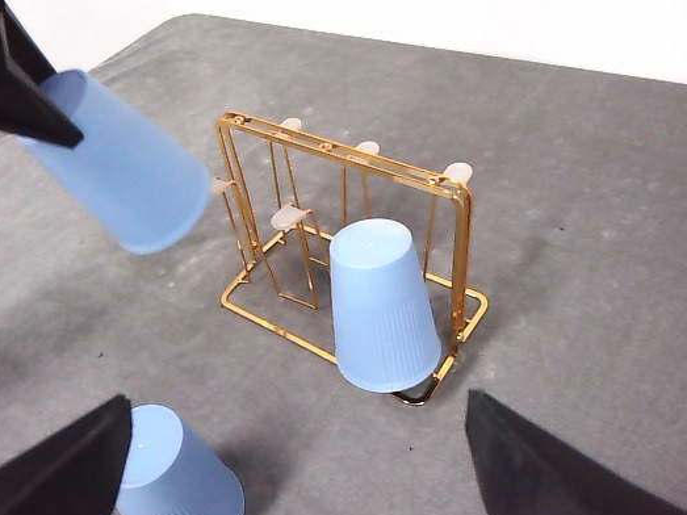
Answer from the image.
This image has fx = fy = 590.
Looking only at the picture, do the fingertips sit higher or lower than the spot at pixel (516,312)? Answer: Lower.
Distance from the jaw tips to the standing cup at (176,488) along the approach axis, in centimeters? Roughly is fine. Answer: 19cm.
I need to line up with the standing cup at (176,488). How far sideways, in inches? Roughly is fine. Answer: 3in to the left.
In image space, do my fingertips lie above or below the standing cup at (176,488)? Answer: Above.
